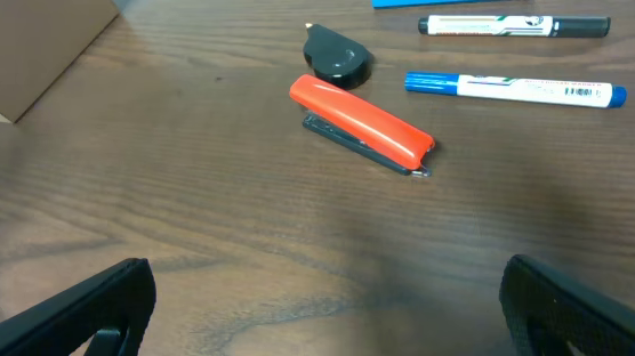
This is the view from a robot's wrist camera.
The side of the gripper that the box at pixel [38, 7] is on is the left.
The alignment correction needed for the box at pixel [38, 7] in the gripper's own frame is 0.293 m left and 0.048 m up.
